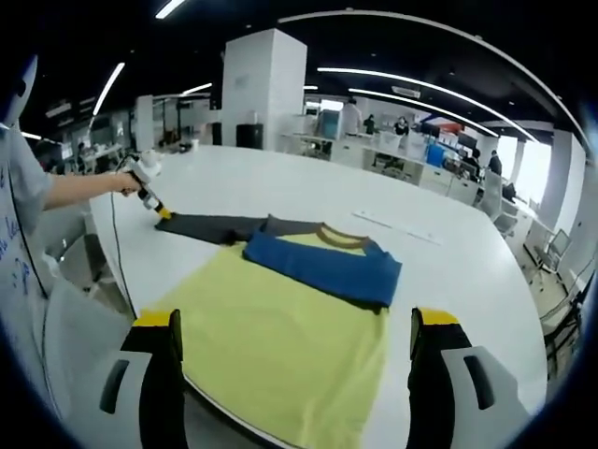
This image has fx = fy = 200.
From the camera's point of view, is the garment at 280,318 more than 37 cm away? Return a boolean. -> false
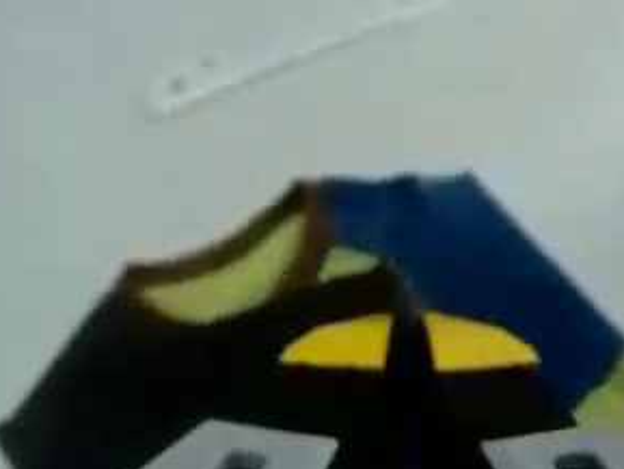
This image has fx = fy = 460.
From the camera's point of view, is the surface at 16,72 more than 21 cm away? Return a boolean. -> true
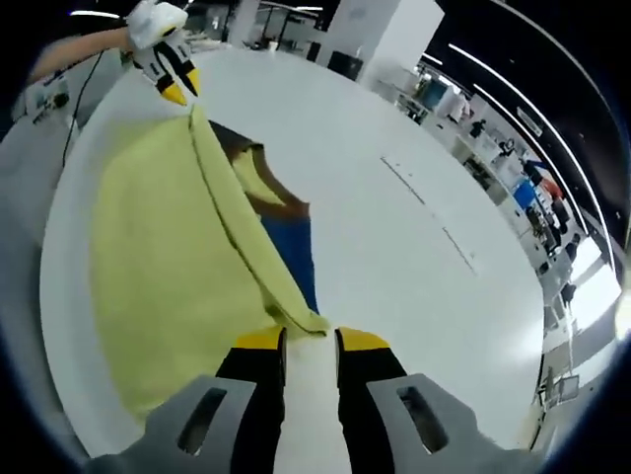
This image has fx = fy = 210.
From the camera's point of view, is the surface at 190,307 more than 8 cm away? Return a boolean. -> true
